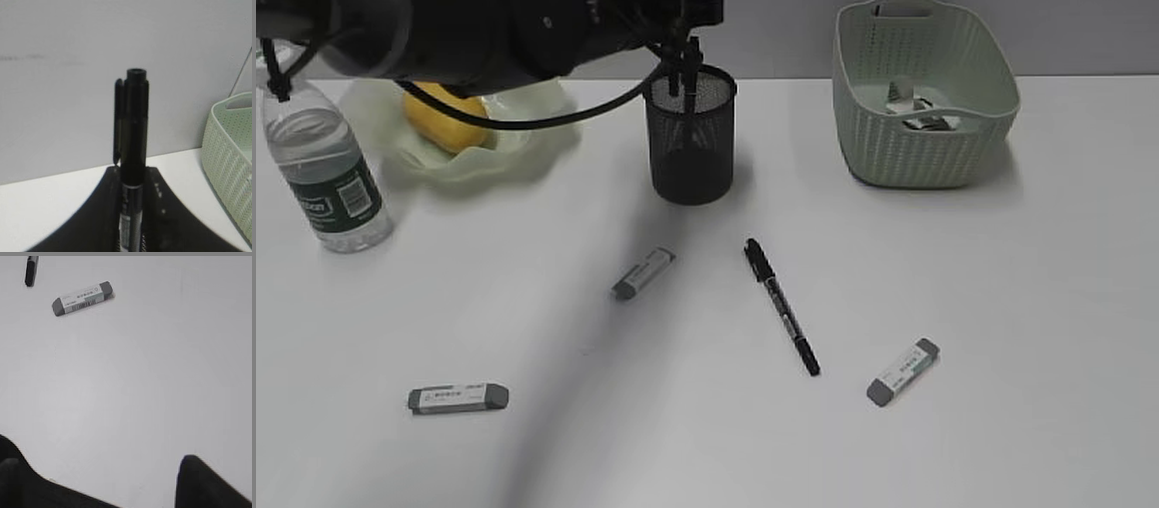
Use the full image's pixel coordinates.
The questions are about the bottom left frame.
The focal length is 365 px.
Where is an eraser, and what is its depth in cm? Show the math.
Pixel: (82, 298)
Edges: (52, 309), (112, 288)
Size in the image = √((112 − 52)² + (309 − 288)²) = 64 px
Physical size ≈ 6.5 cm
Depth = focal length × physical size / size in the image = 365 × 6.5 / 64 = 37.1 cm
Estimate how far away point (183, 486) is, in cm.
11.2
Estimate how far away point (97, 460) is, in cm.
32.5
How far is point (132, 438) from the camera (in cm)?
33.1
